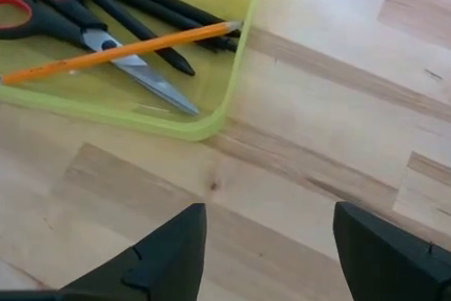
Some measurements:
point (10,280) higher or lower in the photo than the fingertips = lower
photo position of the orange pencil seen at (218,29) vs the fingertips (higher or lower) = higher
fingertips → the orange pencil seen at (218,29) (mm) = 168
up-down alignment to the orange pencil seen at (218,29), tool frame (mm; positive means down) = -61
